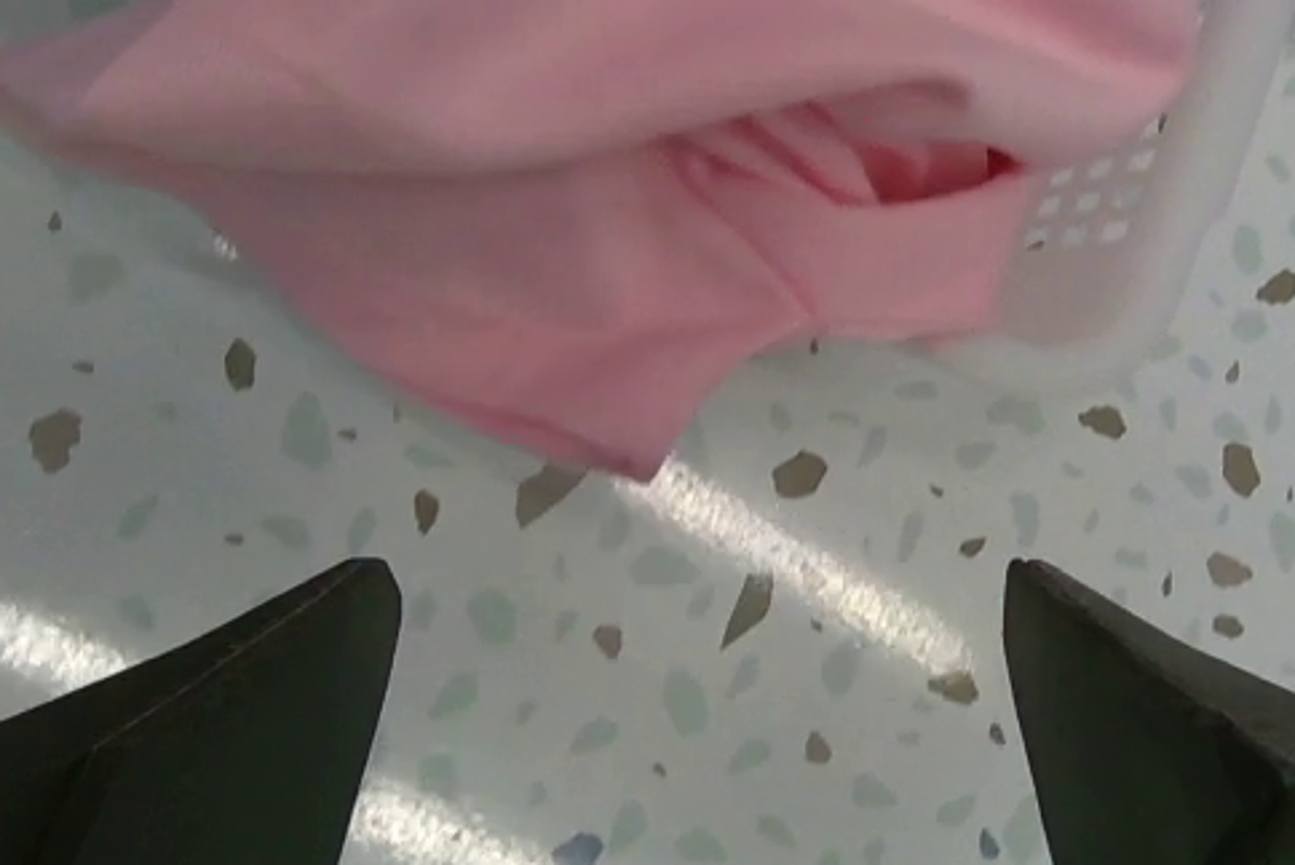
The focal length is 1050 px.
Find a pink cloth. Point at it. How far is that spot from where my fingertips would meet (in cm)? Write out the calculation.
Where the fingertips would meet: at (695, 583), depth ≈ 14.8 cm
Pink cloth: at (603, 81), depth ≈ 15.4 cm
Forward = object depth − fingertip depth = 15.4 − 14.8 = 0.6 cm
Right of the fingertips ≈ -1.4 cm
Down from the fingertips ≈ -7.3 cm
Straight-line distance = √(forward² + right² + down²) = √(0.6² + (-1.4)² + (-7.3)²) = 7.5 cm
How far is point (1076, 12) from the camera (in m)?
0.20
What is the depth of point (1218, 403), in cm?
38.4
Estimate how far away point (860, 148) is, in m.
0.20
